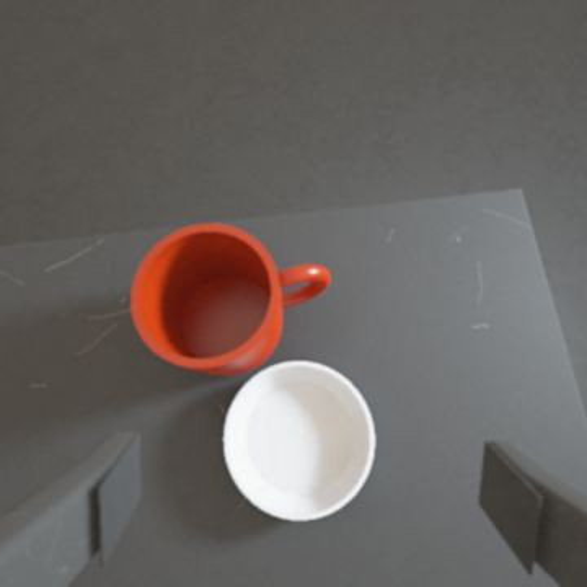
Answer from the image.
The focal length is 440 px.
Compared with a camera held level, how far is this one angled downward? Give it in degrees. 73
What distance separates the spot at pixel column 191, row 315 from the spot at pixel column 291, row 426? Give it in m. 0.10
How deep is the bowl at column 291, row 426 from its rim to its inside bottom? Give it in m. 0.02
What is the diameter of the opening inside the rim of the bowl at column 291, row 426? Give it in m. 0.09
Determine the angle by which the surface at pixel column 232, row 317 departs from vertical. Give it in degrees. 90
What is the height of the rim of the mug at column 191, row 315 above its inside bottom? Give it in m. 0.07
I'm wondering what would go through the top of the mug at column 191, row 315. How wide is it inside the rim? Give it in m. 0.07
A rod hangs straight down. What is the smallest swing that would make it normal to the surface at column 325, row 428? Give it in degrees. 0
